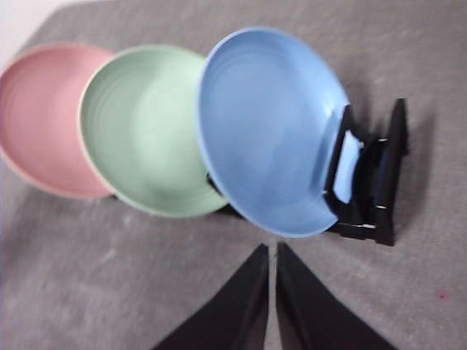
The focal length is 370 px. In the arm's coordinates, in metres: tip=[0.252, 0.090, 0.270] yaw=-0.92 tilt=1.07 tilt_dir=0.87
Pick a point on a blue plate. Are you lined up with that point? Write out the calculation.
Blue plate: at (268, 130)
Going straight down, the gripper lands: below the picture
Error right in the picture: about -0.058 m
Error up in the picture: about 0.198 m
Picture right, in the arm's axes = (cos(yaw), sin(yaw)) = (cos(-0.92), sin(-0.92)) = (0.606, -0.796)
Picture up, in the arm's axes = (-sin(yaw), cos(yaw)) = (0.796, 0.606)
Move = error right * picture right + error up * picture up = -0.058 * (0.606, -0.796) + 0.198 * (0.796, 0.606) = (0.122, 0.166) m
New position = tip + move = (0.252, 0.090) + (0.122, 0.166) = (0.374, 0.256) m
Distance to move = sqrt(0.122^2 + 0.166^2) = 0.206 m
Lined up (within 0.02 m)? 0.206 >= 0.02, so no
